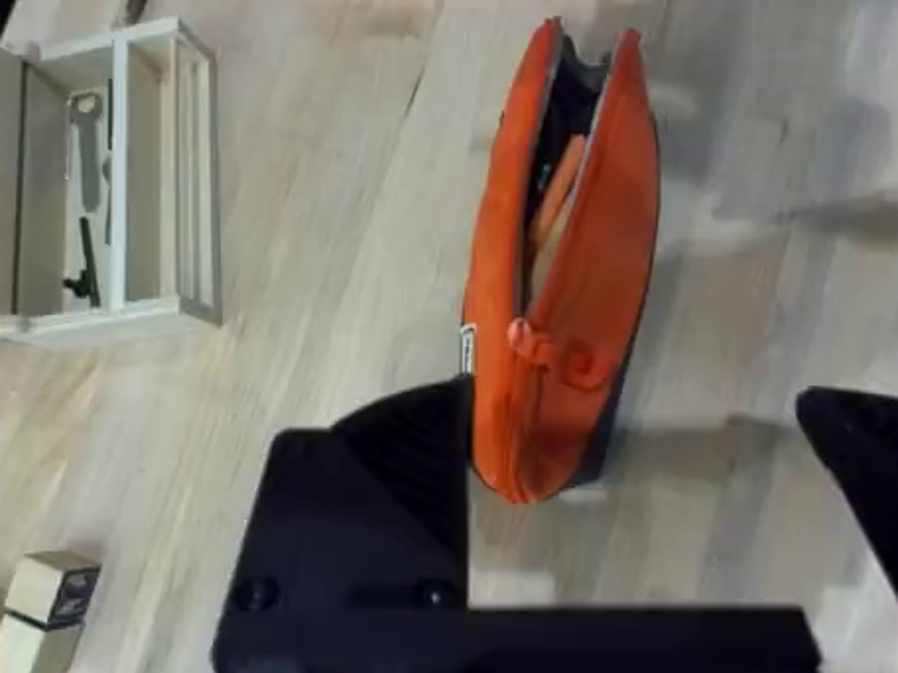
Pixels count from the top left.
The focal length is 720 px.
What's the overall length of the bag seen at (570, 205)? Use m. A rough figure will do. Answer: 0.22 m
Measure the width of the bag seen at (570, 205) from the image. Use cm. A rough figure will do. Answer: 8 cm
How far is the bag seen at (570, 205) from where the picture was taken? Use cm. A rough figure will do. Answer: 31 cm
